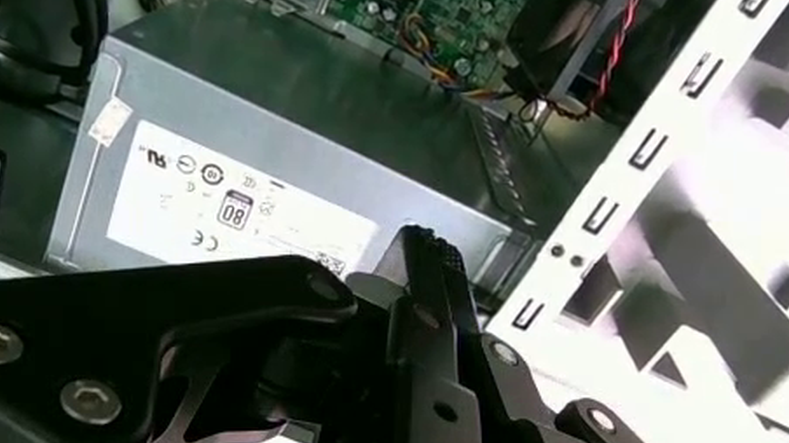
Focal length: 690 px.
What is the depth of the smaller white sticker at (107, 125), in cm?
21.0
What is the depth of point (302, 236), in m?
0.220
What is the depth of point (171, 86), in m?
0.197
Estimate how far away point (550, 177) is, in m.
0.260
